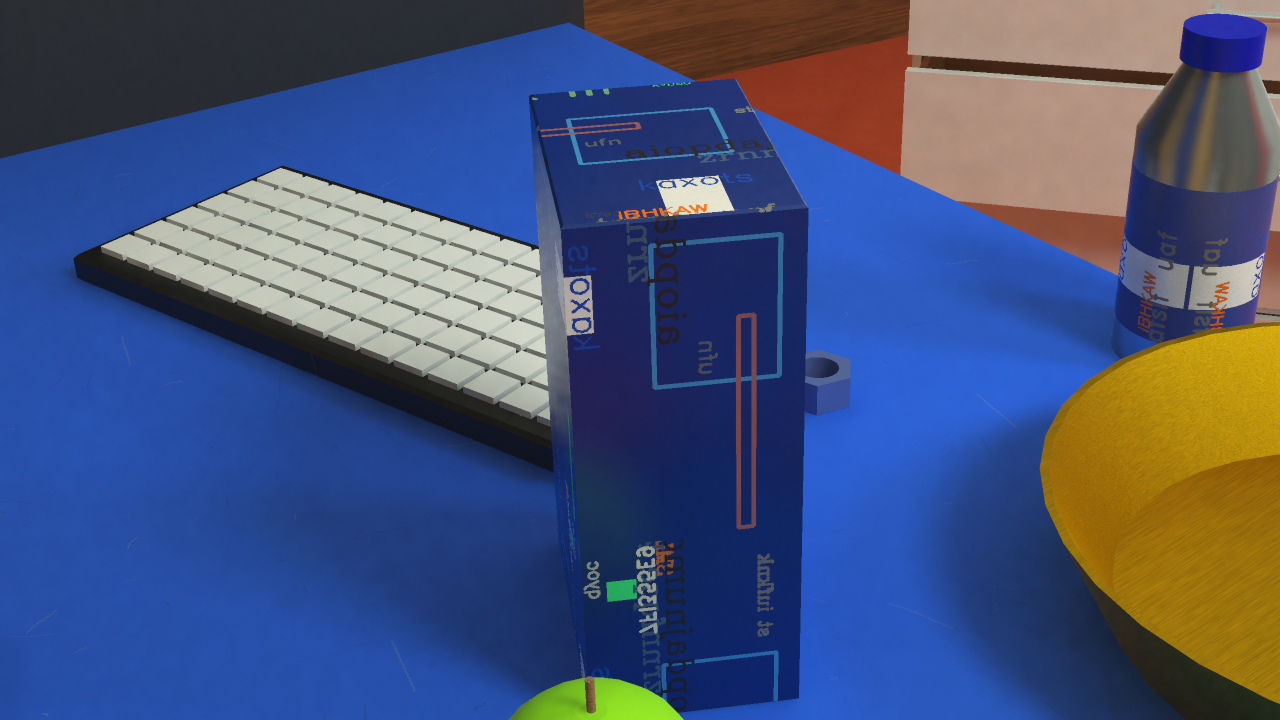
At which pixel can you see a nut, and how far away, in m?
(826, 382), 0.661 m

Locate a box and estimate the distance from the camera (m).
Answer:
(675, 386), 0.459 m

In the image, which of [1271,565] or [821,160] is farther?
[821,160]

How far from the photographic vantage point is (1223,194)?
640 millimetres

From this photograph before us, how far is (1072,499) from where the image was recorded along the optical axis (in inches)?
21.85

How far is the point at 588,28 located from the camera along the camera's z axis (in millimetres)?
3181

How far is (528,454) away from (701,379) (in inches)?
7.48

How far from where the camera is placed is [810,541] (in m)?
0.59

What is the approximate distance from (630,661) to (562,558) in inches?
3.32

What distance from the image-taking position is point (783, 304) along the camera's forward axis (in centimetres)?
45.1

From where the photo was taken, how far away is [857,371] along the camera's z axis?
2.279 ft

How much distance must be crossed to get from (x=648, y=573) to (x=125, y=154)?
0.55m

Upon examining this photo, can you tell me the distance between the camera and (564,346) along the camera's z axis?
1.513ft

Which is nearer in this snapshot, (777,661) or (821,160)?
(777,661)

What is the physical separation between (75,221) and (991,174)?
4.212 ft

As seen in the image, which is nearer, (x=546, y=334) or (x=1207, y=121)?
(x=546, y=334)

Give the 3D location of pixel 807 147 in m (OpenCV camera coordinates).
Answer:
(0.090, -0.114, 0.906)

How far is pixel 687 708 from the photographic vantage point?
515 millimetres

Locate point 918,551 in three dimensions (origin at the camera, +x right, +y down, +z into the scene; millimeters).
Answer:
(96, 66, 585)
